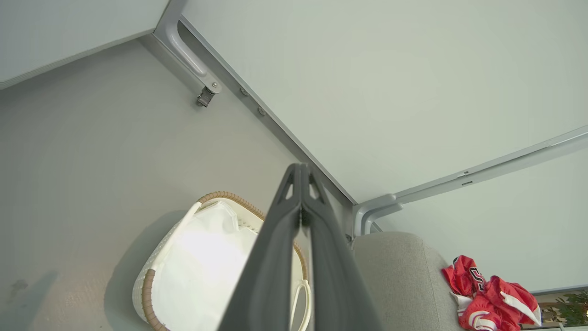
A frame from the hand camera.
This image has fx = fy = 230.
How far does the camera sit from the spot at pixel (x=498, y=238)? about 932 mm
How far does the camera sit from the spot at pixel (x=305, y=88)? about 690 mm
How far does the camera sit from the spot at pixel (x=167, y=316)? about 336 mm
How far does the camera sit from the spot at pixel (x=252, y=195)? about 662 mm
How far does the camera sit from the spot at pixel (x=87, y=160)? about 403 mm
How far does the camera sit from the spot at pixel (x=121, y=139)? about 461 mm
